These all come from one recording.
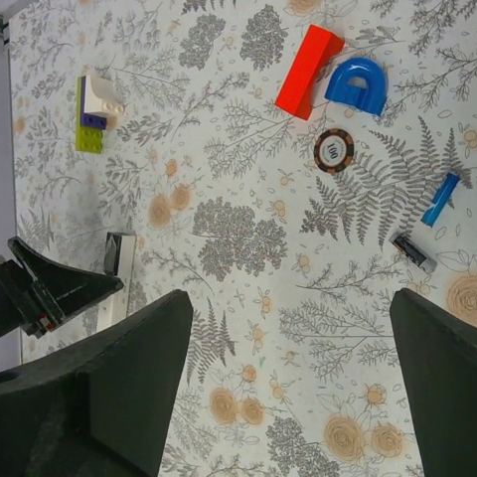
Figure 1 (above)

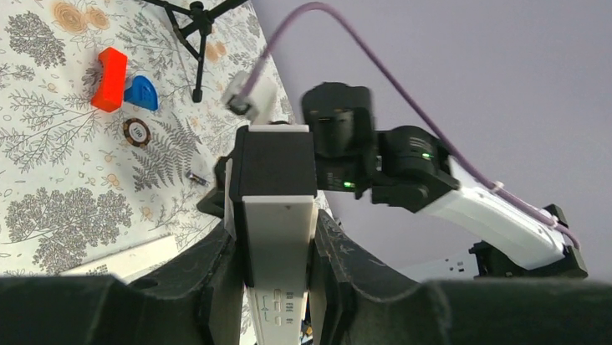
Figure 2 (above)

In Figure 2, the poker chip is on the left.
